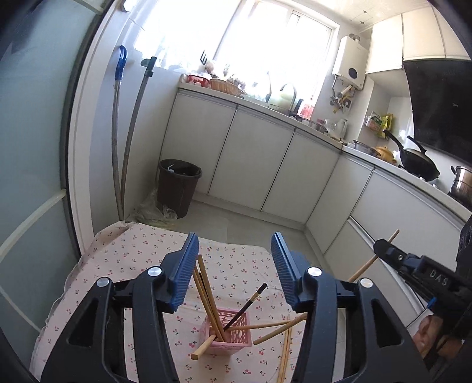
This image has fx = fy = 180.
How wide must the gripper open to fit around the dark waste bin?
~21.5 centimetres
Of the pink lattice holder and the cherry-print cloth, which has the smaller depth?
the pink lattice holder
